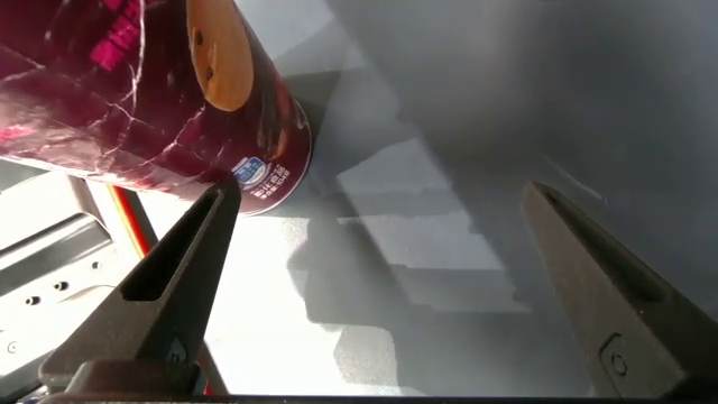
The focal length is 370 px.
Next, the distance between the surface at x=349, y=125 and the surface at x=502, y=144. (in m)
I'd say 0.075 meters.
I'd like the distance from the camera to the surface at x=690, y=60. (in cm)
The camera is 17.2 centimeters from the surface at x=690, y=60.
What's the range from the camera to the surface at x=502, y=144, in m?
Looks like 0.177 meters.
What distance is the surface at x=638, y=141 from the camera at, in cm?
It's roughly 16.8 centimeters from the lens.
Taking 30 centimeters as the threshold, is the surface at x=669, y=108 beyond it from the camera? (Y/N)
N.
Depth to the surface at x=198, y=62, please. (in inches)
The depth is 3.3 inches.
